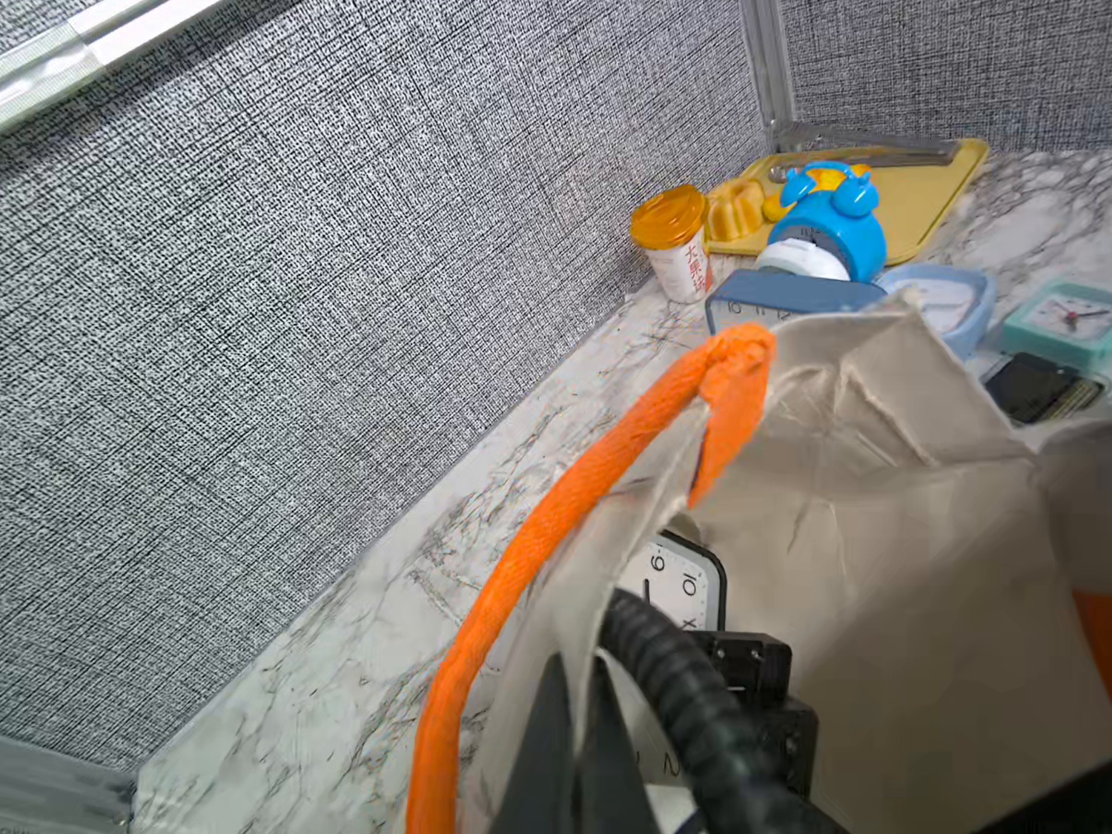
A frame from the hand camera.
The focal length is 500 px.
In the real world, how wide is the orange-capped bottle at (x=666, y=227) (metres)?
0.072 m
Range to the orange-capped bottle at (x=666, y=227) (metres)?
0.577 m
